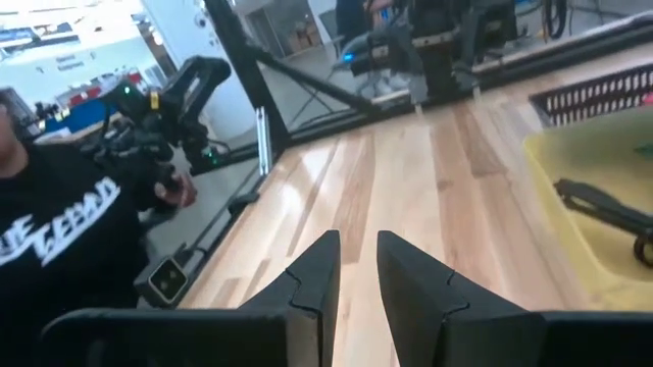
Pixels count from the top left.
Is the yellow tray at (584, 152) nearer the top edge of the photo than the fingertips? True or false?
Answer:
True
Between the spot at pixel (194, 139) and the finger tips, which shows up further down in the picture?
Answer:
The finger tips
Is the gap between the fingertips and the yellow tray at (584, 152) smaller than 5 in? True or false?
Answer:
False
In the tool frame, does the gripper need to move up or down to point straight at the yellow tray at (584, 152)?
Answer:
Down
